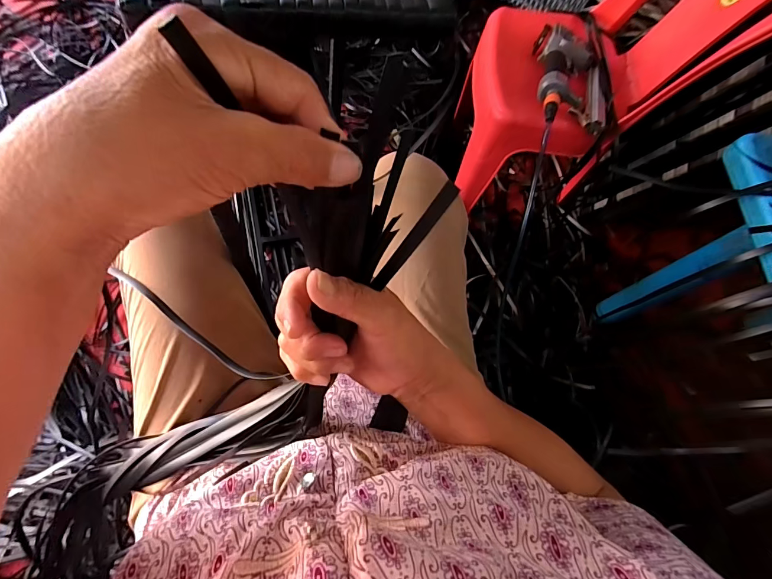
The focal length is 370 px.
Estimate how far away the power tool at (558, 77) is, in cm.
73.8
